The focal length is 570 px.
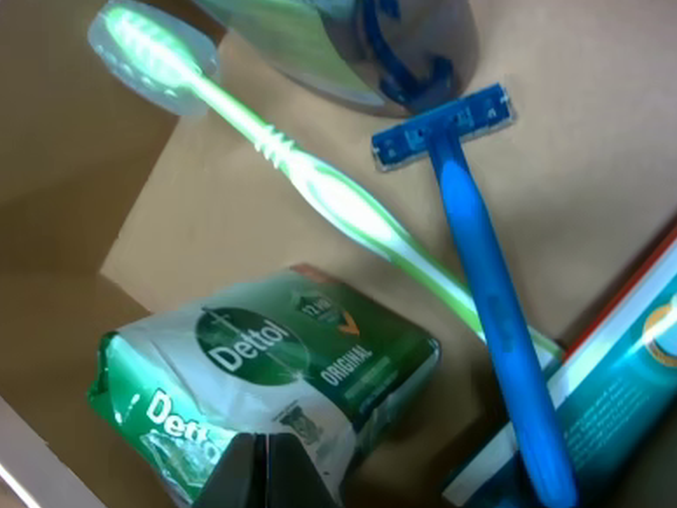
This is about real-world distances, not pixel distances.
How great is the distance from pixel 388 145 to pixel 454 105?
0.023m

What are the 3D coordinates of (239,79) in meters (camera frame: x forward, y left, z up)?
(0.211, 0.037, 0.066)

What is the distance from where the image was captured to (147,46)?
0.513 ft

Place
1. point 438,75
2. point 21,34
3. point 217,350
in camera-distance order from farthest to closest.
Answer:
point 438,75, point 21,34, point 217,350

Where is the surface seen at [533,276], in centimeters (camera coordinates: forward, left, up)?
(18.2, -5.8, -0.7)

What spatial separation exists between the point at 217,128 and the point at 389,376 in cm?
11.6

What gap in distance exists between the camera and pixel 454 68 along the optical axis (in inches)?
6.72

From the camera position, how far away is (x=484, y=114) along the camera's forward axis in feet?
0.596

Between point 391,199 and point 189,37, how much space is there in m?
0.083

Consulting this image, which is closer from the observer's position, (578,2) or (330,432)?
(330,432)

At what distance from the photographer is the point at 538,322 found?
181mm

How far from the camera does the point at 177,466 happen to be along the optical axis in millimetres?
102

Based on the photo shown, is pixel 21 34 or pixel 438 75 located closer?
pixel 21 34

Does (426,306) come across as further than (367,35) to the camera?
Yes

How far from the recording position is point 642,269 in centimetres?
15.6

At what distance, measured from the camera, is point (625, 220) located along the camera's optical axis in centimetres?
17.6

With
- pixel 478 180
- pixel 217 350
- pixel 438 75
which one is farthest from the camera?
pixel 478 180

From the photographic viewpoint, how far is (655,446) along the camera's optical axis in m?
0.149

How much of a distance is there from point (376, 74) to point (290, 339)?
0.072 metres

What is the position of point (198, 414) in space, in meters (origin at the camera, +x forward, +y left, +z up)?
(0.099, 0.025, -0.029)

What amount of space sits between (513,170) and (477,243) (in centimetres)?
3.8

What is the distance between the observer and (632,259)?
17.5 centimetres

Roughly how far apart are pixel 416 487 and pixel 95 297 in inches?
5.20
